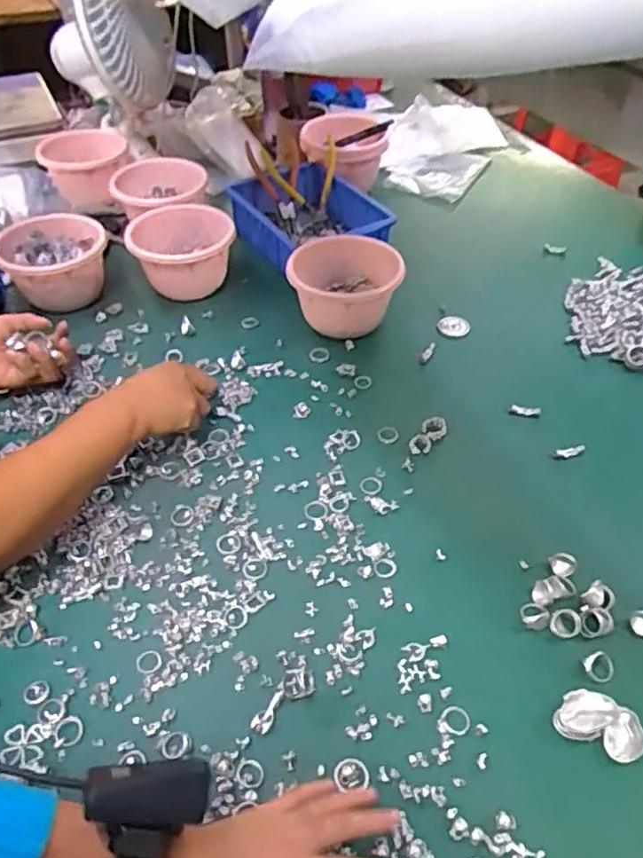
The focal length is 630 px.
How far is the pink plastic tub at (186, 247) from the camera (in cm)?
91.9
